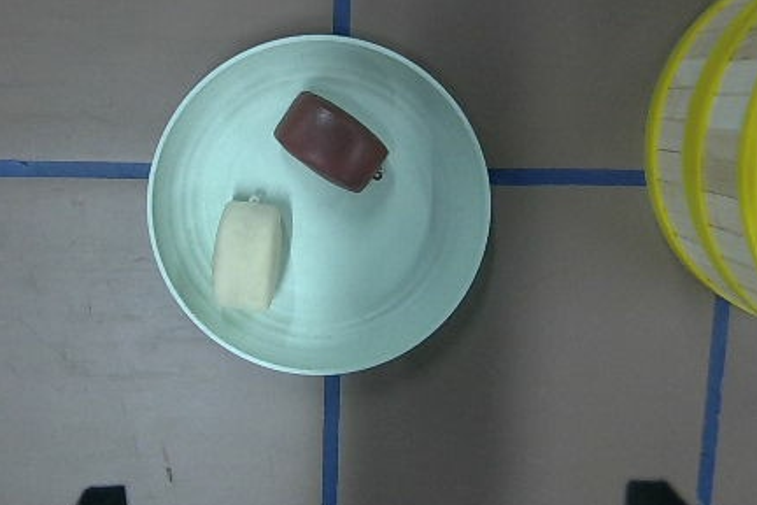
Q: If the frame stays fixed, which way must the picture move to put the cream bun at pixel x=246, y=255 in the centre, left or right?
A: right
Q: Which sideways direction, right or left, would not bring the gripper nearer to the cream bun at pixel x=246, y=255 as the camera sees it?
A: right
